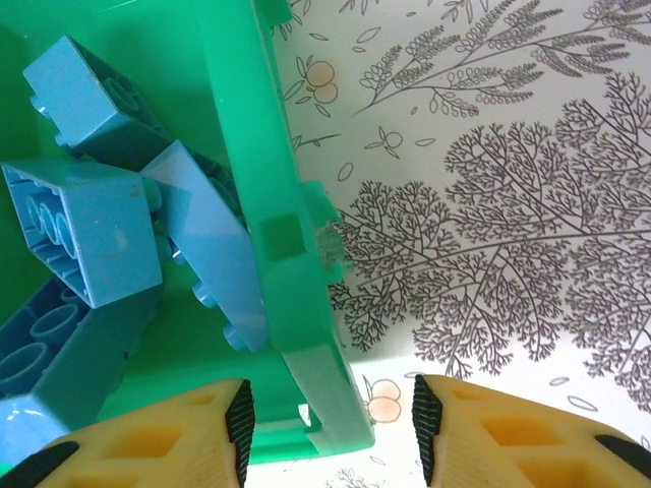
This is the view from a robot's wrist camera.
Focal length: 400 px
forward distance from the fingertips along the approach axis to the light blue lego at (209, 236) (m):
0.028
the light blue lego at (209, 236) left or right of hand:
left
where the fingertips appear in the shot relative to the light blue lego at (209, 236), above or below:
below
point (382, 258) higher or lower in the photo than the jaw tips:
higher
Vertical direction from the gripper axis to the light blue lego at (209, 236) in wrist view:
up
